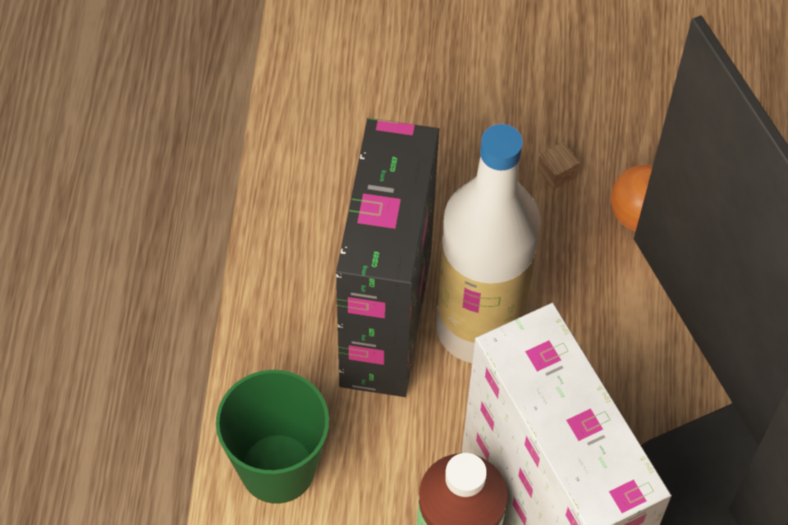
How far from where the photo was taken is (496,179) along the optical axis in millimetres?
1363

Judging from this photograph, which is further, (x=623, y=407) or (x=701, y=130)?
(x=623, y=407)

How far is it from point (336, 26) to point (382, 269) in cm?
43.3

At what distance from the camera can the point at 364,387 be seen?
1570 millimetres

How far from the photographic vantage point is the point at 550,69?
173.8 centimetres

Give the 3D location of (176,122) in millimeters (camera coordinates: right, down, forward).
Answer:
(-306, -197, 2595)

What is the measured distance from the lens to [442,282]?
4.975 ft

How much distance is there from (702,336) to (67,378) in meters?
1.133

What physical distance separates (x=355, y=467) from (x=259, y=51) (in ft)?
1.422

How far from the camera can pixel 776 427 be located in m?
1.355

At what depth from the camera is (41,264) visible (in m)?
2.484

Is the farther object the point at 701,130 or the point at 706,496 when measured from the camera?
the point at 706,496

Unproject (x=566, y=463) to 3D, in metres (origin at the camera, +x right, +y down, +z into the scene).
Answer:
(0.123, 0.143, 1.311)

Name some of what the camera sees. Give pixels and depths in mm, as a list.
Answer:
- bottle (462, 492): 1378 mm

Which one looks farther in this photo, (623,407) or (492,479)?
(623,407)

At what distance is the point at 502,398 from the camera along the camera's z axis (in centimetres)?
135.7

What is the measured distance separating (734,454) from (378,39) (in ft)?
1.714

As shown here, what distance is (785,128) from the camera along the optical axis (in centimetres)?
171.0
